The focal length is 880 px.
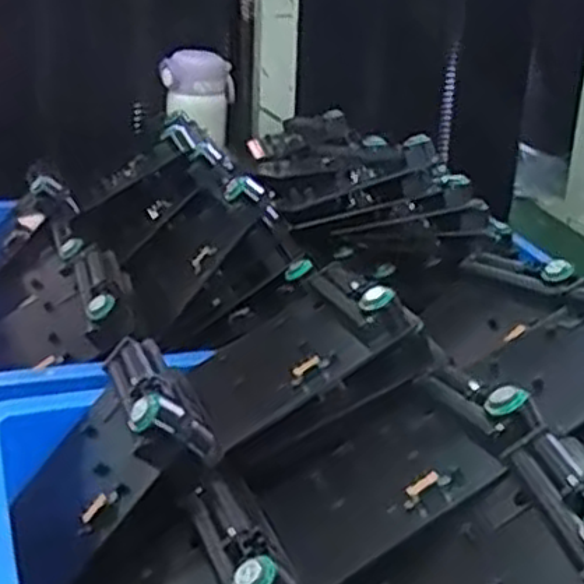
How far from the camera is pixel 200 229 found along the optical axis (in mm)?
708

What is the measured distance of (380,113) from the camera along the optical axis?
123.2 centimetres

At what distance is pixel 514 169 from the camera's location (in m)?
1.25

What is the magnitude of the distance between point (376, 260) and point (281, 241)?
0.281ft

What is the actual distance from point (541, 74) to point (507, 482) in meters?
0.96

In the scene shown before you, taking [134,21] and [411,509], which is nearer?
[411,509]

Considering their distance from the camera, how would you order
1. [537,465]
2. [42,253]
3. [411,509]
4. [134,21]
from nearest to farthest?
[537,465]
[411,509]
[42,253]
[134,21]

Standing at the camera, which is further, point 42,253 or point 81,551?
point 42,253

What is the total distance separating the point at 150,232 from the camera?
73.8cm

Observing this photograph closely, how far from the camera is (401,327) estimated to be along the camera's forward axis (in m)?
0.50

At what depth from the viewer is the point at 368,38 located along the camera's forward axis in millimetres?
1159

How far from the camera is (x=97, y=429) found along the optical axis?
530mm

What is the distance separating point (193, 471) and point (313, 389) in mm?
79

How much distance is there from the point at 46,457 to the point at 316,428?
0.574 feet

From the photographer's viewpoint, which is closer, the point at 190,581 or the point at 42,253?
the point at 190,581

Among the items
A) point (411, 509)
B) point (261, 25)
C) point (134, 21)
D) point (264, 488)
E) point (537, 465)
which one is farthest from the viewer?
point (134, 21)

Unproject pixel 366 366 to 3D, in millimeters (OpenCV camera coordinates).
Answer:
(43, 43, 504)

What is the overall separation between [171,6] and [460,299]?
0.70m

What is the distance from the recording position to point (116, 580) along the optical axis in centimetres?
45.9

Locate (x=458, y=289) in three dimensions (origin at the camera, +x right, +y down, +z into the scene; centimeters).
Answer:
(12.5, -0.1, 64.8)

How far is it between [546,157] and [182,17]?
56.7 centimetres

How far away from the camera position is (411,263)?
0.69m

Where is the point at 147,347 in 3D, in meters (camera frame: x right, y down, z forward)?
(-0.088, 0.033, 0.552)
